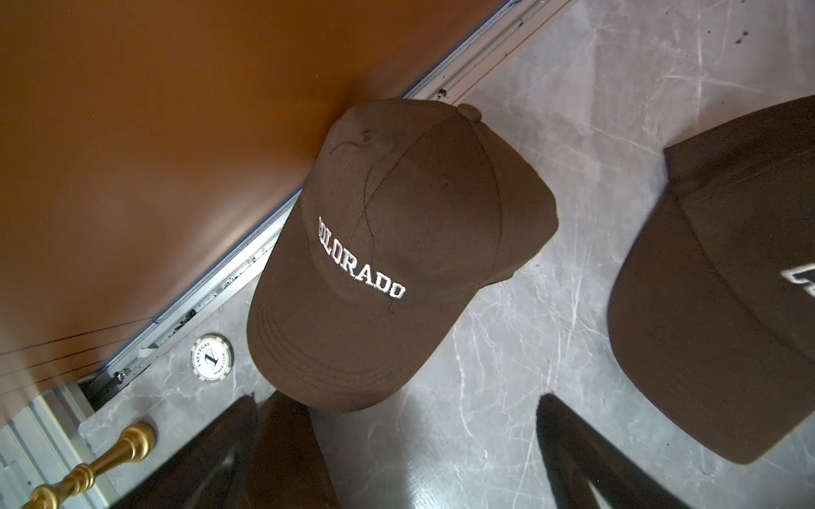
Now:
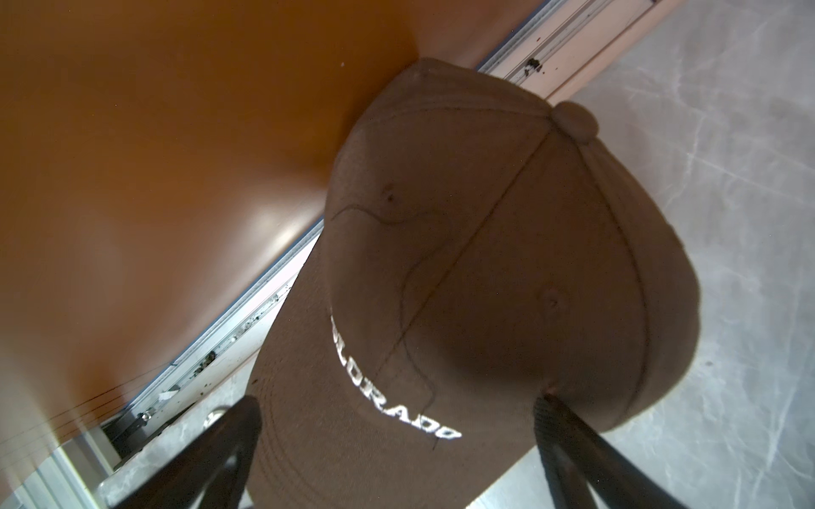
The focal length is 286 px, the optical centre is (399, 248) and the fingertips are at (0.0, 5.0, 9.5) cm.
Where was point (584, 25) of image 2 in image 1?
[471, 70]
